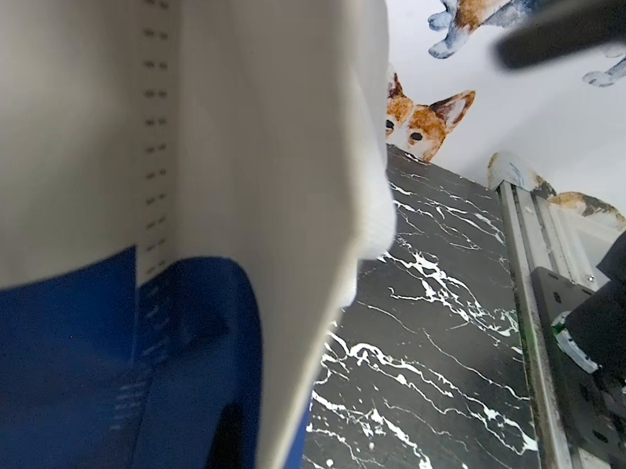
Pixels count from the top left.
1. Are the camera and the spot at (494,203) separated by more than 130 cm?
no
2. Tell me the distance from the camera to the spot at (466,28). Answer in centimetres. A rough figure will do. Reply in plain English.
I'd say 55 cm.
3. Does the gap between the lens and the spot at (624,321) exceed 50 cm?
no
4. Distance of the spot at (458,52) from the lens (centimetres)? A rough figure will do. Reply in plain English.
57 cm or so.
